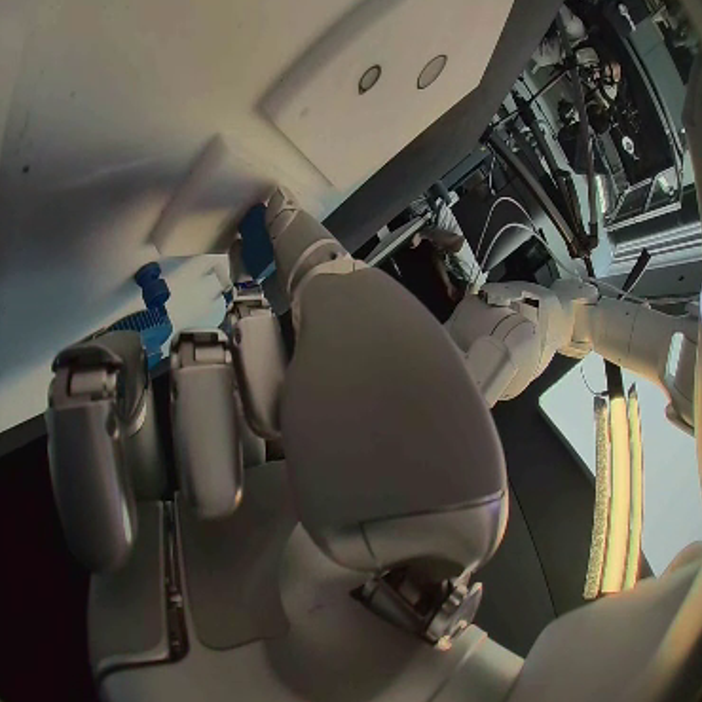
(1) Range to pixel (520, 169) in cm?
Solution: 45.9
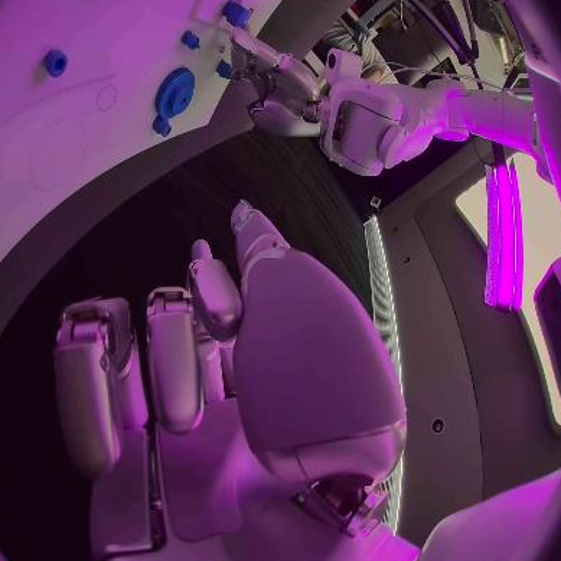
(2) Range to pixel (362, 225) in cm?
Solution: 264.5
